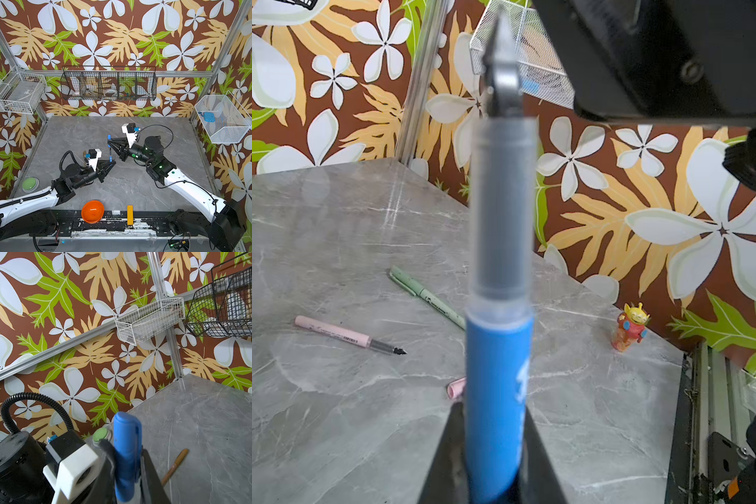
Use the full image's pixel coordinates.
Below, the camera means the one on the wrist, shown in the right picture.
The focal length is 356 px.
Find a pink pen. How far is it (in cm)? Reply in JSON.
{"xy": [347, 335], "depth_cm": 39.1}
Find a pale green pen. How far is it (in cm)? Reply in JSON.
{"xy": [426, 298], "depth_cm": 48.1}
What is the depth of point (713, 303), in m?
0.607
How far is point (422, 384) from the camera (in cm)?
38.0
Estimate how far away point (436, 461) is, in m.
0.073
